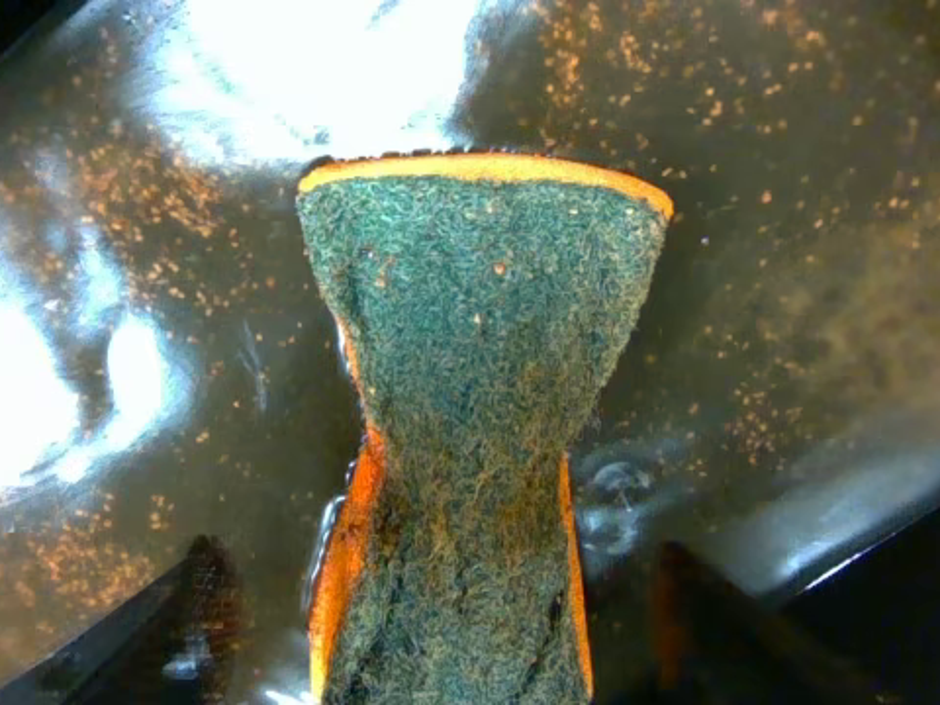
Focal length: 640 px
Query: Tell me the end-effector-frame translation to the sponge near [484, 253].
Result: 6 millimeters to the right, 47 millimeters up, 12 millimeters forward
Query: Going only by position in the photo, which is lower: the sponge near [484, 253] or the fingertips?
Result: the fingertips
